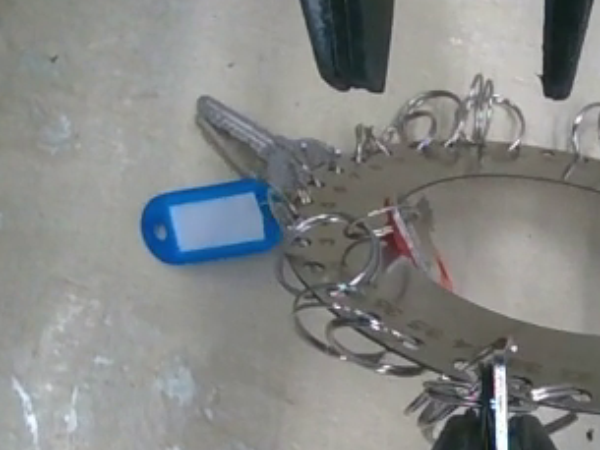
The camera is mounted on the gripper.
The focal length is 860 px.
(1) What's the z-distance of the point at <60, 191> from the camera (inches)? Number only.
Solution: 11.3
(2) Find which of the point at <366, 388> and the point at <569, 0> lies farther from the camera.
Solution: point at <366, 388>
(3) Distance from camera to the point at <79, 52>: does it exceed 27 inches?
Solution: no
